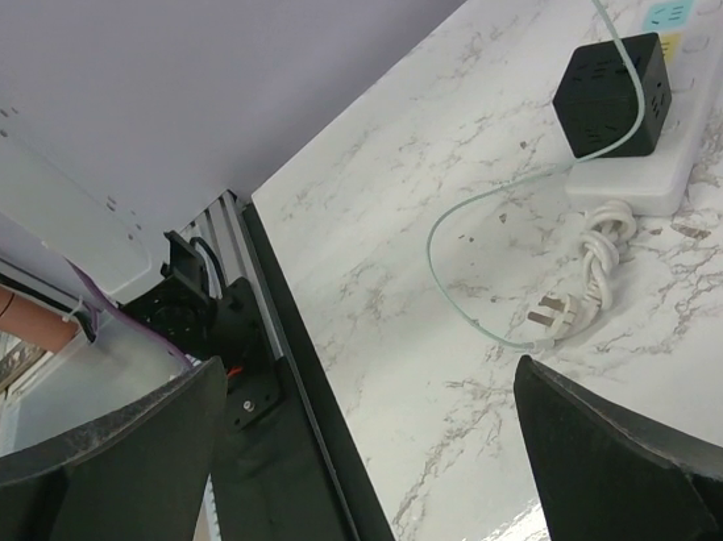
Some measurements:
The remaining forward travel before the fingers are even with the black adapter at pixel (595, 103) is 25 cm.
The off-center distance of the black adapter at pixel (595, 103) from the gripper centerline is 15 cm to the right.
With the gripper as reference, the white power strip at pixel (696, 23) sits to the right.
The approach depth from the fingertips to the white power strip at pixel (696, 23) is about 35 cm.
